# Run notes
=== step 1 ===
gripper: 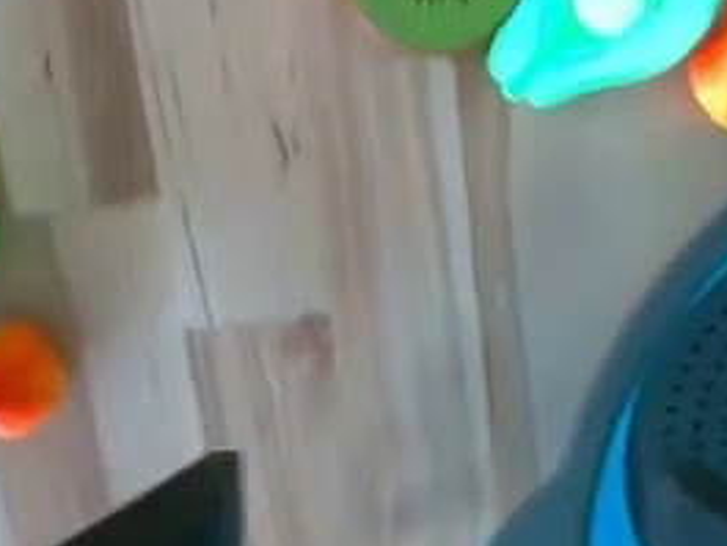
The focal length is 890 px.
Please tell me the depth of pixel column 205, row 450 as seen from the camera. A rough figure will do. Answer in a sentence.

It's roughly 27cm from the lens.

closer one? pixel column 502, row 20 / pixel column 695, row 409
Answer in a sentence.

The nearer one is pixel column 502, row 20.

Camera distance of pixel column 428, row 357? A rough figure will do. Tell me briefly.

27cm from the camera.

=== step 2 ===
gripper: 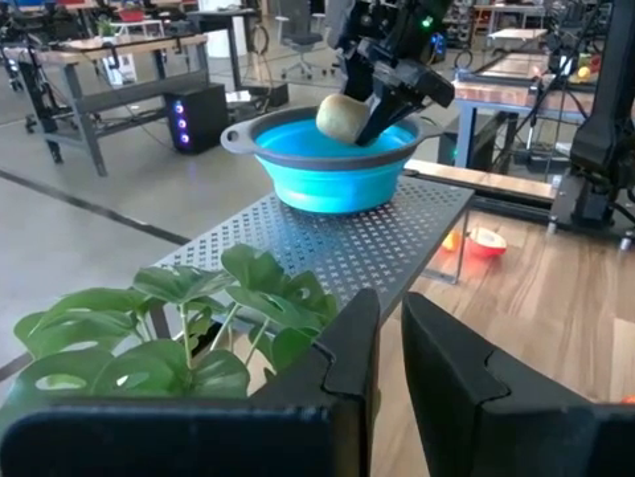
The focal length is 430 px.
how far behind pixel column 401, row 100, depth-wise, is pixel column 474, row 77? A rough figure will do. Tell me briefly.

Looks like 129cm.

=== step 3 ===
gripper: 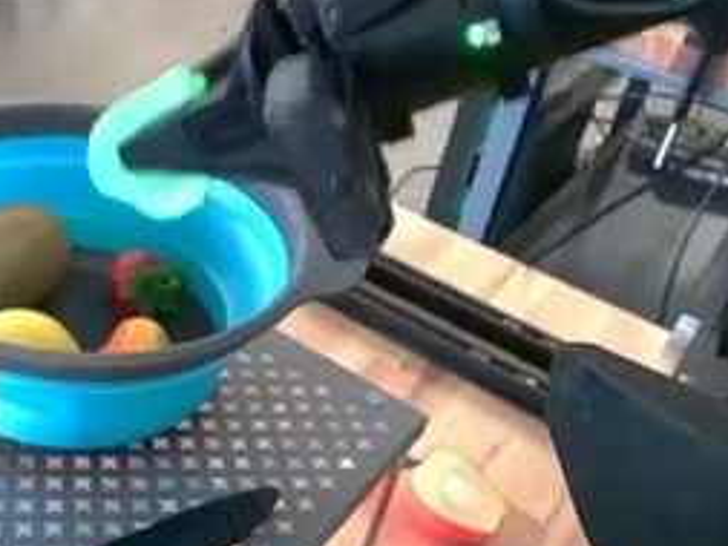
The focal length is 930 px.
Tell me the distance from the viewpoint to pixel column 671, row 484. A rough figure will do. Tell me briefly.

About 9cm from the camera.

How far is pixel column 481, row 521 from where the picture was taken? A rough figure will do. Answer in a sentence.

That's 56cm.

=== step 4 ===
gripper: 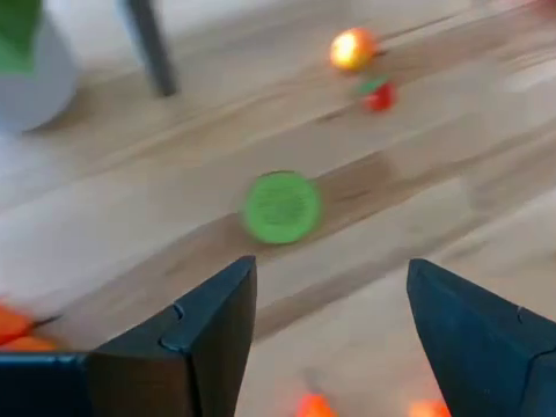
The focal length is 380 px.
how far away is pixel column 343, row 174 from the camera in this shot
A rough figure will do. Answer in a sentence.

Pixel column 343, row 174 sits about 28cm away.

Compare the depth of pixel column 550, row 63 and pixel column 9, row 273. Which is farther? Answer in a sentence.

I think pixel column 550, row 63.

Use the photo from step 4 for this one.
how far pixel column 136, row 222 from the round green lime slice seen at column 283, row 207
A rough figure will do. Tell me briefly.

10cm or so.

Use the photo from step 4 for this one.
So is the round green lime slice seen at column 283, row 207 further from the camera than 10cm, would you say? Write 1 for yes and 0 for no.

1

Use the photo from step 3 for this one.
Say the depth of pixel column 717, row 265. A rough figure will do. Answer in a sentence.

Its depth is about 236cm.

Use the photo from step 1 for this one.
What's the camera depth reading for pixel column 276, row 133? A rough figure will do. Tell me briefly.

Maybe 26cm.

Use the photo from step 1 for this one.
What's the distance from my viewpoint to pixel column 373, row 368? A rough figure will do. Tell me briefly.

Depth: 27cm.

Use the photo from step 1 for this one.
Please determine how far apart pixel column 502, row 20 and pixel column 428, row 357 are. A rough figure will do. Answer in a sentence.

It comes to 10cm.

